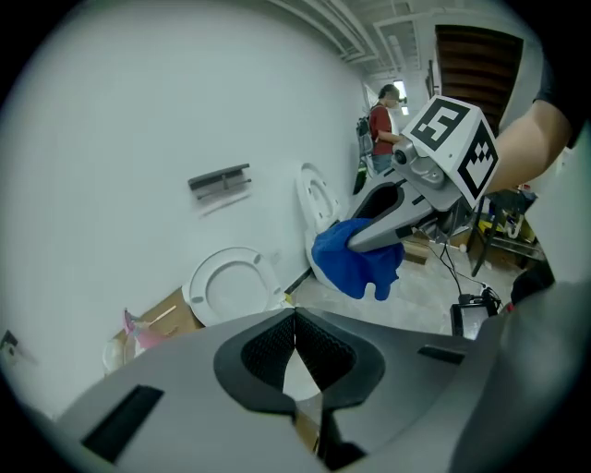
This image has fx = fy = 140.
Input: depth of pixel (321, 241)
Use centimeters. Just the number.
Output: 18.4
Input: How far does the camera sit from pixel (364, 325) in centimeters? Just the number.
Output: 6.9
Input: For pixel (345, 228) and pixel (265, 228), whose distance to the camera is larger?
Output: pixel (265, 228)
